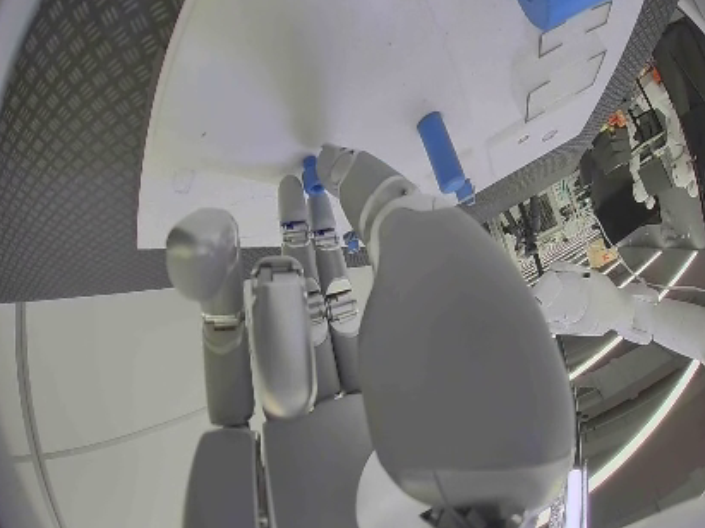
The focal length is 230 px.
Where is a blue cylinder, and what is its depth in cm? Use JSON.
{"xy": [445, 162], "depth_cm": 12.2}
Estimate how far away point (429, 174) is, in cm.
21.9
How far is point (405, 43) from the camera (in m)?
0.087
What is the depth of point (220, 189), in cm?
12.6
